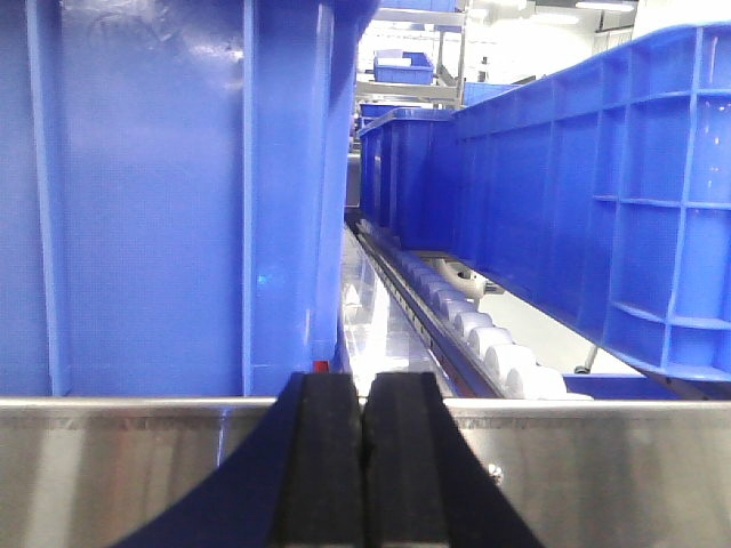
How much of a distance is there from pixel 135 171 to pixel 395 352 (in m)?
0.201

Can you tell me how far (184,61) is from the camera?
0.190 m

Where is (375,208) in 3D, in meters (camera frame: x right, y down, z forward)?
(0.035, -0.056, 0.759)

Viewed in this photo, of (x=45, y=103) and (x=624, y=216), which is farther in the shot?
(x=624, y=216)

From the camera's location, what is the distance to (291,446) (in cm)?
8.4

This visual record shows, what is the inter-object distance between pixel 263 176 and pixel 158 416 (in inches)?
4.37

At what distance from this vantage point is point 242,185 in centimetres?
20.2

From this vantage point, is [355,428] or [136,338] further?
[136,338]

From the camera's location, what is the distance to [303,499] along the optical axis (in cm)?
7.3

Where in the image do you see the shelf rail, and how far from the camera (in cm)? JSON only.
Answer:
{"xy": [138, 468], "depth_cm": 22.4}

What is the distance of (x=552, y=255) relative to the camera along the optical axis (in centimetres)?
36.4

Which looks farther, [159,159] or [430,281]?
[430,281]

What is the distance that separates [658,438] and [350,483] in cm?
20.5

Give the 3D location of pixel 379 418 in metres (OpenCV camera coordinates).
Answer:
(0.005, 0.027, 0.091)

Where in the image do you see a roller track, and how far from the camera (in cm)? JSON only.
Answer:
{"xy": [481, 331], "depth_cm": 34.1}

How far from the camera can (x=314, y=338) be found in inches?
10.19

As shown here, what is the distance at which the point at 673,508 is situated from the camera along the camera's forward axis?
0.743 feet

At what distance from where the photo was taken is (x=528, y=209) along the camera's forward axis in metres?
0.406

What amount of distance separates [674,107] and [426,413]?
0.762 ft
